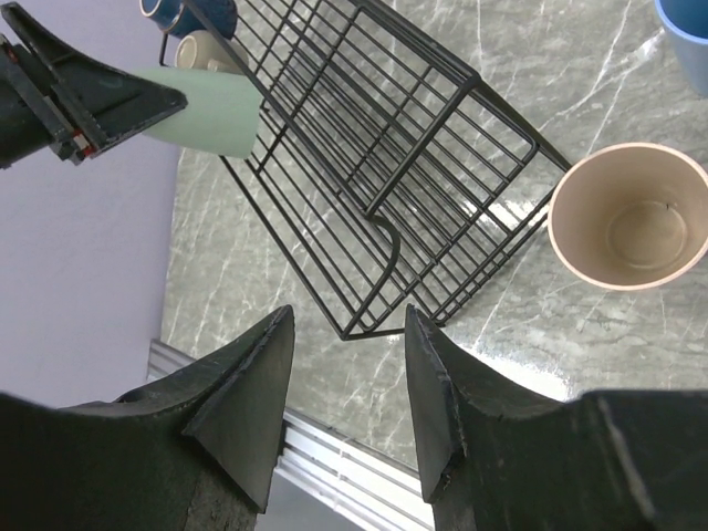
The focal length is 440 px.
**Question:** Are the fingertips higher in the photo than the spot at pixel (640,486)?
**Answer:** Yes.

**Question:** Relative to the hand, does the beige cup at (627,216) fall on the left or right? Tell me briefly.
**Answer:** Hmm, right.

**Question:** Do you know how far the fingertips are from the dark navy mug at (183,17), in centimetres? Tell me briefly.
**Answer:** Close to 41.5 centimetres.

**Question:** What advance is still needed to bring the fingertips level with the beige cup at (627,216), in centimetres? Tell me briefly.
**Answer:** About 18.3 centimetres along the axis.

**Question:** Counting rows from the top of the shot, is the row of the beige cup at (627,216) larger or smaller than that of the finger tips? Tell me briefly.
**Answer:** The row number is smaller for the beige cup at (627,216).

